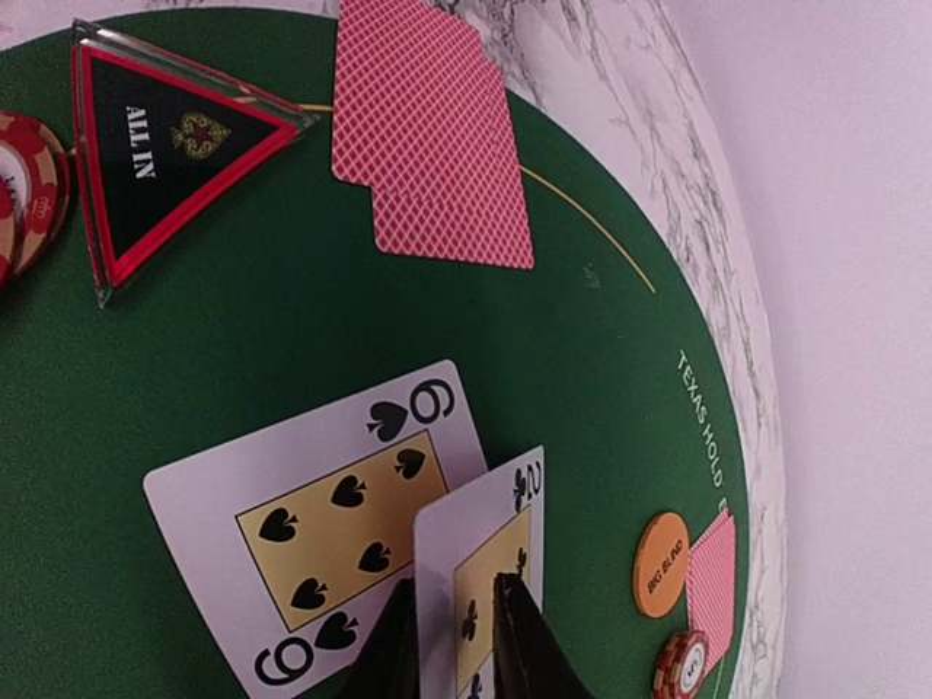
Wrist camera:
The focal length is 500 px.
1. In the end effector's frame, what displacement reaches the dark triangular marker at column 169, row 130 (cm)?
left by 6.6, up by 9.0, forward by 4.6
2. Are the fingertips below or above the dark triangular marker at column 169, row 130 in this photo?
below
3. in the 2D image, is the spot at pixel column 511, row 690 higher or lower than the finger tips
lower
